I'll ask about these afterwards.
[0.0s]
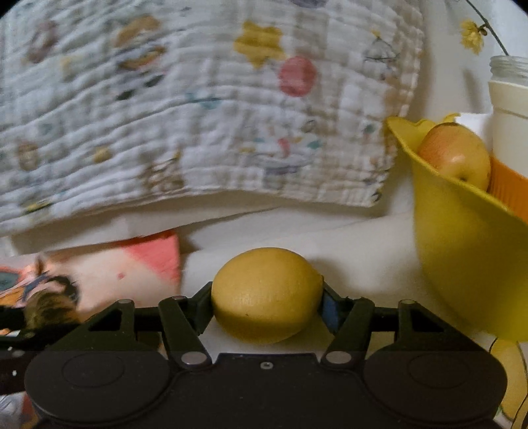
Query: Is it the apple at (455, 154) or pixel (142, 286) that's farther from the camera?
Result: Pixel (142, 286).
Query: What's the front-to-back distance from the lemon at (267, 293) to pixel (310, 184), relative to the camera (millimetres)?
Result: 65 mm.
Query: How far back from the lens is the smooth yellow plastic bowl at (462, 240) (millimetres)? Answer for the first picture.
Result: 94 mm.
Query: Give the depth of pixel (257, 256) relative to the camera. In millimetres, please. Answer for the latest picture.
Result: 119 mm.
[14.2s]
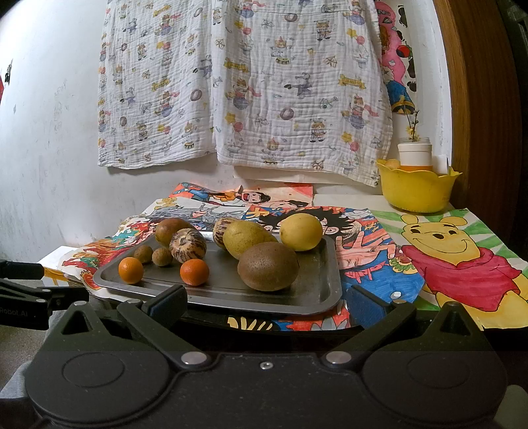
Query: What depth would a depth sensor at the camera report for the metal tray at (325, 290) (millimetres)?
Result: 247 mm.
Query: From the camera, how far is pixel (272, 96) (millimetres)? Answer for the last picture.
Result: 581 mm.
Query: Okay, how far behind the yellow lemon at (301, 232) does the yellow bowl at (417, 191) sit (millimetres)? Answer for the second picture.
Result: 103 mm.
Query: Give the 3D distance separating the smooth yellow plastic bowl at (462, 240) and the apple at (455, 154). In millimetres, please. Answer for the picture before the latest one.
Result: 52 mm.
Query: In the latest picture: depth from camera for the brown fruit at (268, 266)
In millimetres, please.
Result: 240 mm.
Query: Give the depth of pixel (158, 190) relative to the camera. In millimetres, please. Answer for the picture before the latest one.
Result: 160 mm.
